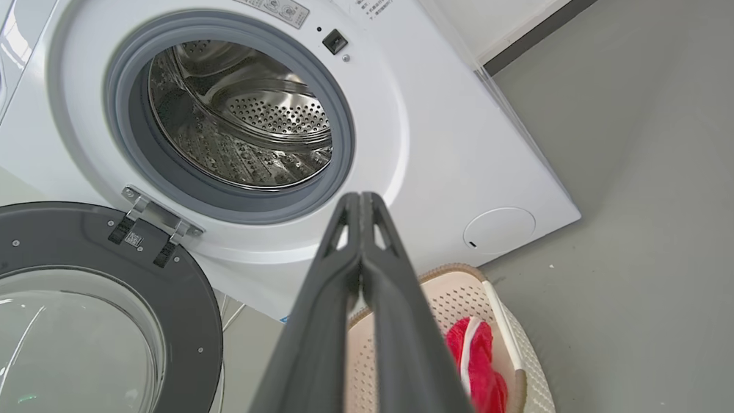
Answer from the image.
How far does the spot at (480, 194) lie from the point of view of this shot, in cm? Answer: It's roughly 54.5 cm from the lens.
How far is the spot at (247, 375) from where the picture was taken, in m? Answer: Close to 1.054 m.
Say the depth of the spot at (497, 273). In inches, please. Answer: About 26.3 in from the camera.
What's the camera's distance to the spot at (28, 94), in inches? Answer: Looks like 17.2 in.
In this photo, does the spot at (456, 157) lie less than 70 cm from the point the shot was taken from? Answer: Yes.
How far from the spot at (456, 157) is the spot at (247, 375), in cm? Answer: approx 90.7 cm
